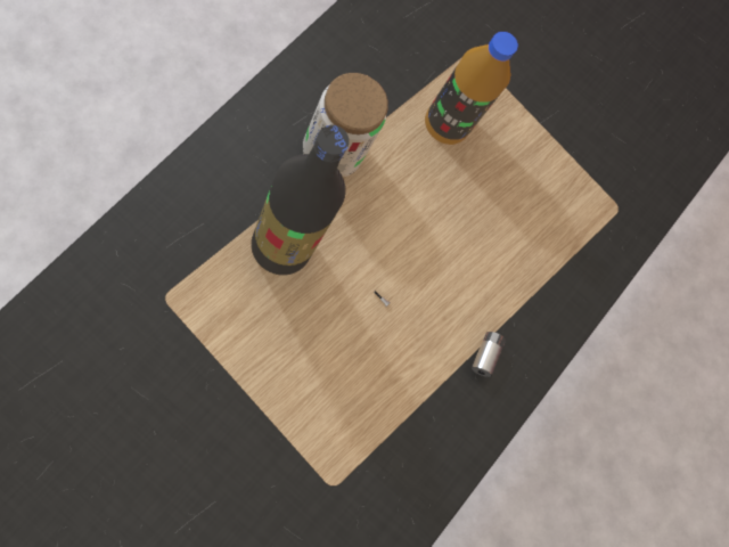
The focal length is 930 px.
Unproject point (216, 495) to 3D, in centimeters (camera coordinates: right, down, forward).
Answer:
(-16.4, 24.7, 102.5)

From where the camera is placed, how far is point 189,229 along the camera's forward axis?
110.9cm

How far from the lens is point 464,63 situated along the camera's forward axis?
1100 millimetres

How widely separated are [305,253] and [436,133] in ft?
0.916

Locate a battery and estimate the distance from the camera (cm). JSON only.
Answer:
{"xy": [489, 353], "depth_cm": 112.7}

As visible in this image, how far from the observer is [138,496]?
1004 millimetres

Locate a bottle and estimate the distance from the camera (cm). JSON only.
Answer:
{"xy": [301, 205], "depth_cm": 93.2}

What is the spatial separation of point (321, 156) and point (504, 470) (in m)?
1.410

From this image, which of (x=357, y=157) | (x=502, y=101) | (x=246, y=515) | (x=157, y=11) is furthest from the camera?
(x=157, y=11)

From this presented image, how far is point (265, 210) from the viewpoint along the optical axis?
1004 millimetres

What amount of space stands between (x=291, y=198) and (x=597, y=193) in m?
0.512

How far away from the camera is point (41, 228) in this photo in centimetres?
201.3

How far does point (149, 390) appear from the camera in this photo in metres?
1.041

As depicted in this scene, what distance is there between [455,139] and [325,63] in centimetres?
19.9

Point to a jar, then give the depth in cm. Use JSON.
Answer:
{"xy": [353, 114], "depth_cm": 105.3}

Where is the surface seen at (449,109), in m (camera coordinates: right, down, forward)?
(0.106, -0.204, 1.160)

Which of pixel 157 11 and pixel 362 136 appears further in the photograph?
pixel 157 11

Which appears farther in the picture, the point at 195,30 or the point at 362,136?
the point at 195,30

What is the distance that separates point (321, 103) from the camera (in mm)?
1068

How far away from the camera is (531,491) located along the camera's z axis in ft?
6.912
